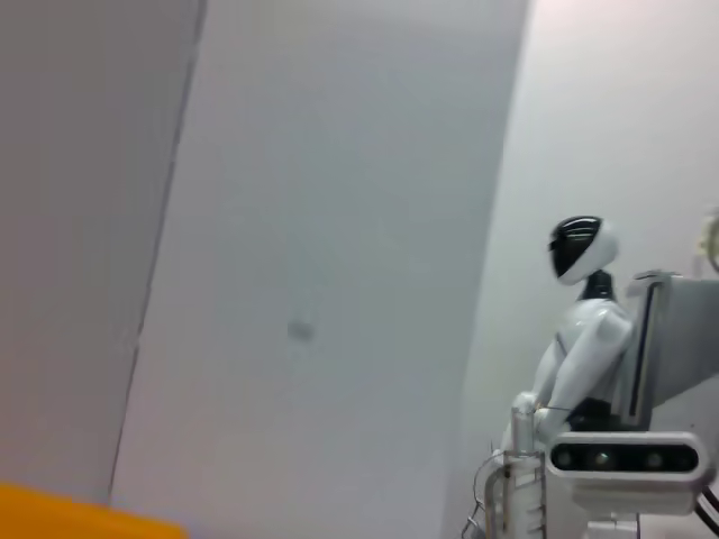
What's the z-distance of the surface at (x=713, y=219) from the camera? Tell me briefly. The camera sees the surface at (x=713, y=219) at a depth of 78.5 in.
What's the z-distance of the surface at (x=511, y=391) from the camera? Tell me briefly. The camera sees the surface at (x=511, y=391) at a depth of 100.8 in.
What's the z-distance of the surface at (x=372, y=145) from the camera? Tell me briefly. The camera sees the surface at (x=372, y=145) at a depth of 32.5 in.
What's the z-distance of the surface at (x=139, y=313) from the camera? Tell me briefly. The camera sees the surface at (x=139, y=313) at a depth of 33.3 in.
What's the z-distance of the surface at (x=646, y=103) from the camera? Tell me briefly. The camera sees the surface at (x=646, y=103) at a depth of 102.1 in.
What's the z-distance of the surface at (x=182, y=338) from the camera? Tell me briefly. The camera sees the surface at (x=182, y=338) at a depth of 33.3 in.
